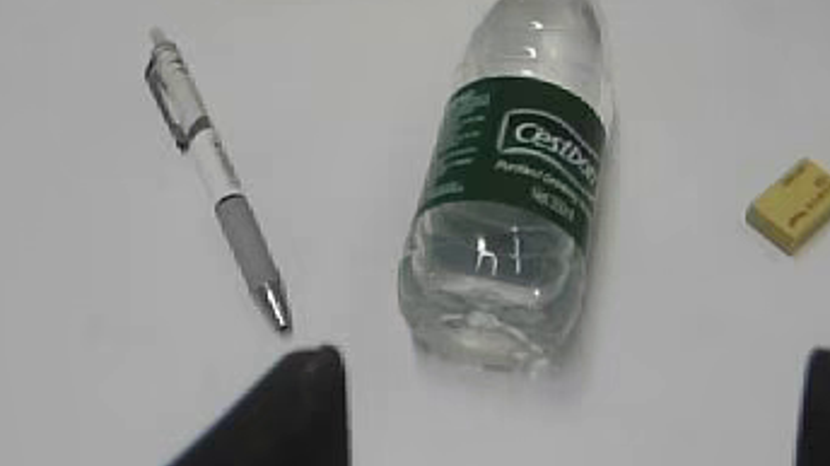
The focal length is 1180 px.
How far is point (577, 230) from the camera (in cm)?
37.3
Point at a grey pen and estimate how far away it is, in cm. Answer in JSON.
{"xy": [170, 80], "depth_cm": 45.8}
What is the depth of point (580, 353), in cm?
39.3
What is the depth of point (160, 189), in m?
0.429
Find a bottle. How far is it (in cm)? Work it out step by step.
Position in the image: (491, 274)
Opposite edges: (442, 128), (598, 170)
Size in pixels = √((598 - 442)² + (170 - 128)²) = 162 px
Physical size ≈ 5.3 cm
Distance from the camera = focal length · physical size / size in pixels = 1180 · 5.3 / 162 = 38.6 cm
